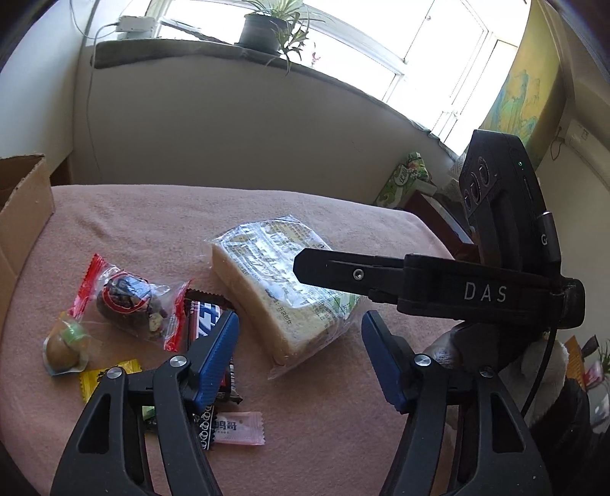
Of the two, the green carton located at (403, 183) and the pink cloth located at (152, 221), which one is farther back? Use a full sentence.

Between the pink cloth located at (152, 221) and the green carton located at (403, 183), the one that lies farther from the camera is the green carton.

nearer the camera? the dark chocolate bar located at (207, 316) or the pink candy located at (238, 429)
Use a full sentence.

Between the pink candy located at (238, 429) and the dark chocolate bar located at (207, 316), the nearer to the camera turns out to be the pink candy.

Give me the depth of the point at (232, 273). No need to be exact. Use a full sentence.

From where the picture was taken, the point at (232, 273) is about 0.16 m away.

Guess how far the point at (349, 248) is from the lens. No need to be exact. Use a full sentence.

The image puts the point at (349, 248) at a depth of 0.27 m.

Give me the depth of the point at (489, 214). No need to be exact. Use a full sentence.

The depth of the point at (489, 214) is 0.10 m.

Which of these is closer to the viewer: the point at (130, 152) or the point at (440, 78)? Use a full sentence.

In the comparison between the point at (130, 152) and the point at (440, 78), the closer to the camera is the point at (130, 152).

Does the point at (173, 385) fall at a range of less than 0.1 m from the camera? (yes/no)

Yes.

